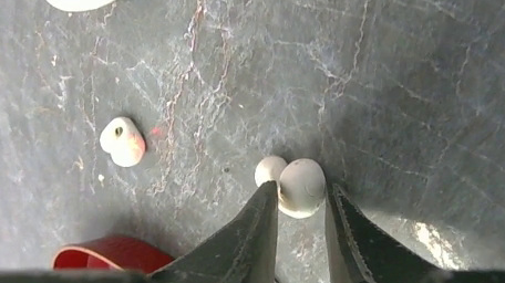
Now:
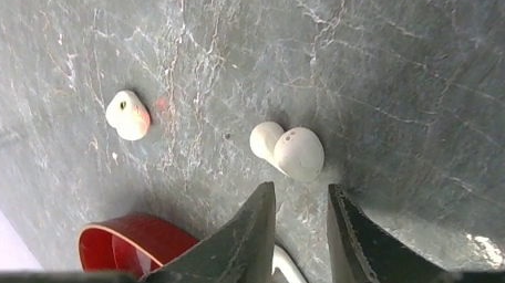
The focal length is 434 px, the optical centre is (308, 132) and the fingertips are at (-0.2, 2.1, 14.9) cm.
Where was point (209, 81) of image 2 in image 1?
[212, 117]
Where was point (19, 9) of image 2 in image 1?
[11, 26]
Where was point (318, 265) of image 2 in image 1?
out of view
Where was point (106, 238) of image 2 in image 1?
[83, 259]
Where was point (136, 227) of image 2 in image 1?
[118, 249]
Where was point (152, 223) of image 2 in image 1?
[136, 246]
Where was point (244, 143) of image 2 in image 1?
[243, 177]
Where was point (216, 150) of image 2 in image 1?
[213, 182]
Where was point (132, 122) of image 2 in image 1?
[127, 148]
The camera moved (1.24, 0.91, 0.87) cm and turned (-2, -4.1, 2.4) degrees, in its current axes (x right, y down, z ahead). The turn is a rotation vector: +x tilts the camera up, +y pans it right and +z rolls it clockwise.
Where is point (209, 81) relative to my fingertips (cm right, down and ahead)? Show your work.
In image 1: (212, 117)
Lens distortion: small
Without the rotation = (212, 117) rotated by (2, 4.1, -2.4) degrees = (243, 105)
Disparity in x = 243 - 209 = 34 px
Pixels from centre = 243 - 308 = -65 px
Depth = (focal length × move right - pixels from centre × move ahead) / disparity = (434 × 1.24 - (-65) × 0.87) / 34 = (538.16 - (-56.55)) / 34 = 594.71 / 34 = 17.5 cm
Right of the camera = (x - centre x) × depth / focal length = (209 - 308) × 17.5 / 434 = -4.0 cm
Down from the camera = (y - centre y) × depth / focal length = (81 - 132) × 17.5 / 434 = -2.1 cm
From the fingertips = (right, down, depth) - fingertips = (-4.0, -2.1, 17.5) - (-0.2, 2.1, 14.9) = (-3.8, -4.2, 2.6) cm
Between the fingers? no
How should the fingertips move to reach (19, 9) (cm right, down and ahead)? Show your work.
In image 1: (11, 26)
Lens distortion: small
Without the rotation = (11, 26) rotated by (2, 4.1, -2.4) degrees = (48, 26)
Disparity in x = 48 - 19 = 29 px
Pixels from centre = 48 - 308 = -260 px
Depth = (focal length × move right - pixels from centre × move ahead) / disparity = (434 × 1.24 - (-260) × 0.87) / 29 = (538.16 - (-226.2)) / 29 = 764.36 / 29 = 26.4 cm
Right of the camera ≈ -17.8 cm
Down from the camera ≈ -7.6 cm
From the fingertips = (right, down, depth) - fingertips = (-17.8, -7.6, 26.4) - (-0.2, 2.1, 14.9) = (-17.6, -9.7, 11.5) cm
Between the fingers? no
